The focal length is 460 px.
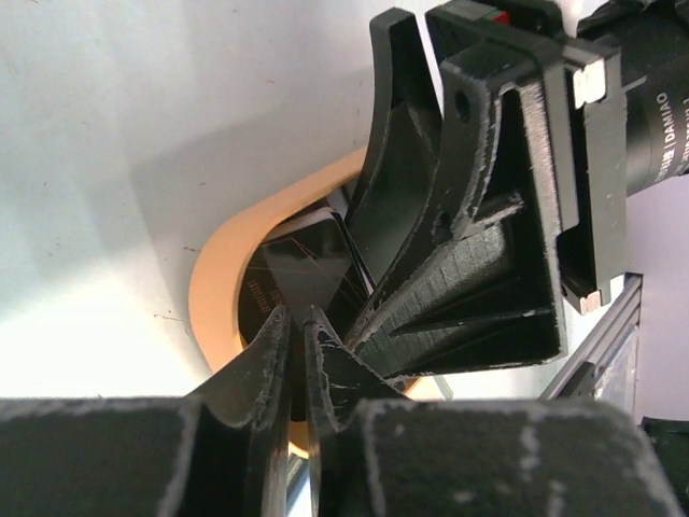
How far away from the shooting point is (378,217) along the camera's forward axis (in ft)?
0.582

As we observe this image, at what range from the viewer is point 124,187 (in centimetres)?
15.8

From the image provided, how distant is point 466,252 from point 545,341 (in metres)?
0.042

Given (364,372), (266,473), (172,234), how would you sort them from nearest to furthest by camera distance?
(266,473)
(364,372)
(172,234)

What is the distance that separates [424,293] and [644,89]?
0.080 meters

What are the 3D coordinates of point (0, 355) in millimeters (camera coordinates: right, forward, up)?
(-109, 136, -31)

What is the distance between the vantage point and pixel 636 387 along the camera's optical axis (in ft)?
2.540

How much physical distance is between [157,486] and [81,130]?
0.150 m

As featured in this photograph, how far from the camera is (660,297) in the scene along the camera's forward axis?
2.283 ft

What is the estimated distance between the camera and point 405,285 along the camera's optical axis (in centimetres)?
14.0

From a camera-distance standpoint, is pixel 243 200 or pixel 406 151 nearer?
pixel 406 151

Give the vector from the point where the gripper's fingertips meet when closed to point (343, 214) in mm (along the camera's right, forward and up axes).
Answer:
(15, 32, 35)

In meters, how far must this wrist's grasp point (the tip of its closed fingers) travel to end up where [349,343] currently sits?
0.021

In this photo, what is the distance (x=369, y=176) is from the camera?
0.172 m

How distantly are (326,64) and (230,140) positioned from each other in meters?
0.066

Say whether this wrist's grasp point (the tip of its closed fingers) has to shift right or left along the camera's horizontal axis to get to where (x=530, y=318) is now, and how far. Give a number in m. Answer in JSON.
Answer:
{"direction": "right", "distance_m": 0.075}

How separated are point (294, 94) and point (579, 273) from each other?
13.6 centimetres

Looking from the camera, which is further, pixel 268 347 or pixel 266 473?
pixel 268 347

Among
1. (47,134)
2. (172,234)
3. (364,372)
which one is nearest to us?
(364,372)

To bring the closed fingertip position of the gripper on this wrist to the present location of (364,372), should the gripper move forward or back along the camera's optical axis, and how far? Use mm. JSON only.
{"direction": "back", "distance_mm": 57}

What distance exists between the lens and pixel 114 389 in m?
0.164

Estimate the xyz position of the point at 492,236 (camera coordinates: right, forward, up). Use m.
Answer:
(0.043, 0.139, 0.006)

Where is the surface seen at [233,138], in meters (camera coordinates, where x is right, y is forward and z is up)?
(-0.046, 0.188, 0.050)

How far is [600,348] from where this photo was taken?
595 millimetres

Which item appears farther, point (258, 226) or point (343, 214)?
point (343, 214)

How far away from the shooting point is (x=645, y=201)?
2.162ft

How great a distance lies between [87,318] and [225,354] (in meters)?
0.050
